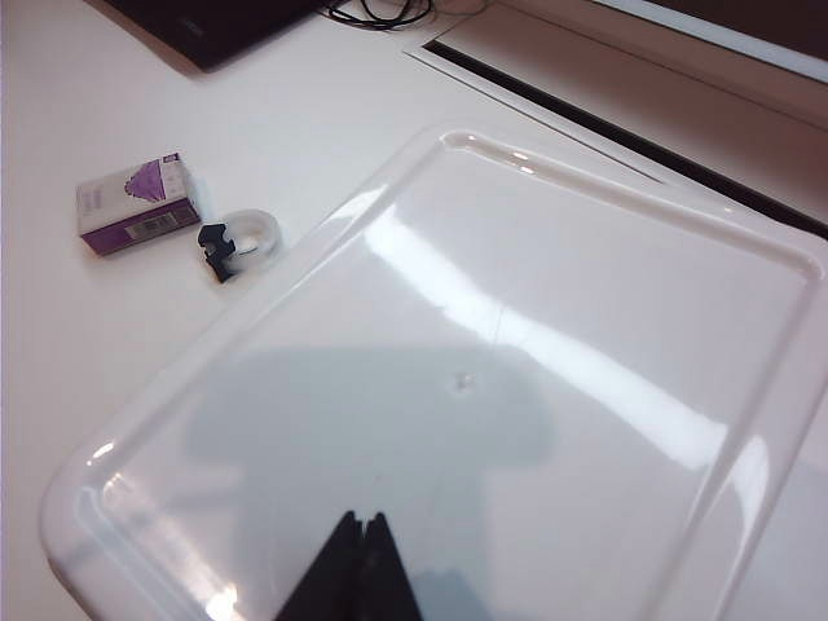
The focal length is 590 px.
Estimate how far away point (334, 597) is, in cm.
7.9
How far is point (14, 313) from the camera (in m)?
0.392
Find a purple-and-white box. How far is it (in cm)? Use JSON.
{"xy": [139, 203], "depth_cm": 39.8}
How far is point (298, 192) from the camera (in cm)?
42.6
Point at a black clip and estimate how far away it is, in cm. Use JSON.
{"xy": [211, 236], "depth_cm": 38.6}
